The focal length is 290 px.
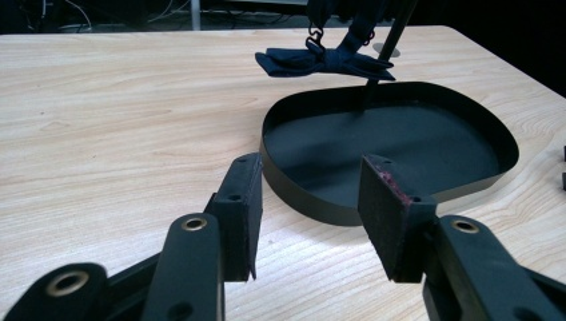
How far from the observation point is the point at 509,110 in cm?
43.1

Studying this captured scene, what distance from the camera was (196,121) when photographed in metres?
0.302

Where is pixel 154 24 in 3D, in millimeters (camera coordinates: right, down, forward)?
(-751, -790, 1674)

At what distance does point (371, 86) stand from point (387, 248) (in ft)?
0.943

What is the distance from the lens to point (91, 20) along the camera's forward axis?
5.029 ft

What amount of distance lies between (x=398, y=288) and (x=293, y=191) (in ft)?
0.356

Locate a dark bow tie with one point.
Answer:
[321, 62]

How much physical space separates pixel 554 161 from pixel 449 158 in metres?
0.157

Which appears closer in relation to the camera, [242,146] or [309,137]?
[242,146]

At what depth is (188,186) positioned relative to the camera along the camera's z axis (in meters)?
0.247

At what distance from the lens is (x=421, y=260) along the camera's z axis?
0.247 feet

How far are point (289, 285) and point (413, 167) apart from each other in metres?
0.187

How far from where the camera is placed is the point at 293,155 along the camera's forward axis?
0.949ft

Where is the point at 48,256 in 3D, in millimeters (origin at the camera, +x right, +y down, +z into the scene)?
(-157, 64, 192)

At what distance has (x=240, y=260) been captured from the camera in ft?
0.252

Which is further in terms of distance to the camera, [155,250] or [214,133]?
[214,133]

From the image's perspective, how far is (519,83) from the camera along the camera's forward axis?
19.67 inches

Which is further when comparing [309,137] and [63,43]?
[63,43]
